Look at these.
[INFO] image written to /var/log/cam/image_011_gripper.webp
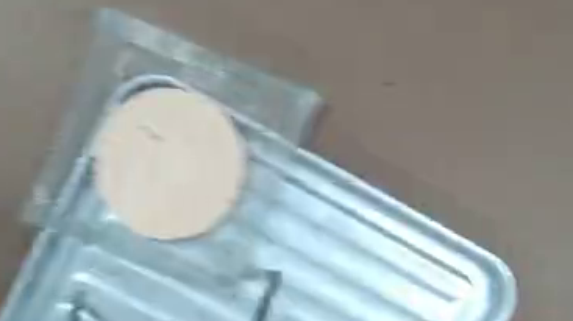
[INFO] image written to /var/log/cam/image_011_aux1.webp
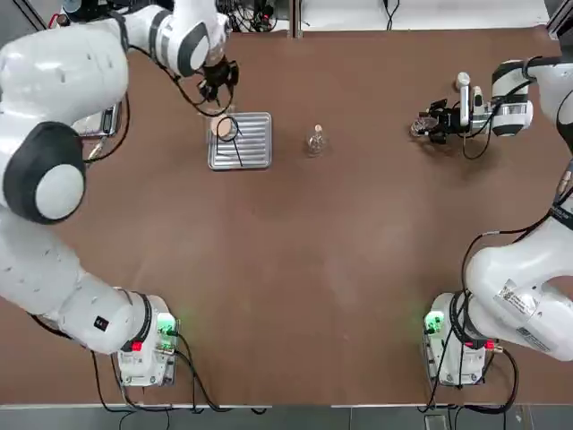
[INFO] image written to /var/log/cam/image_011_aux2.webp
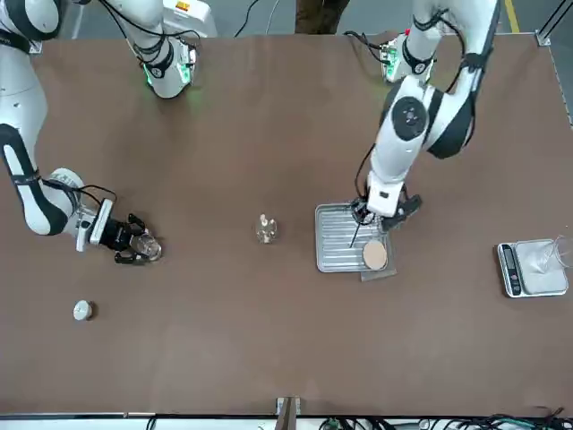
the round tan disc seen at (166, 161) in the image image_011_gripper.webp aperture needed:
84 mm
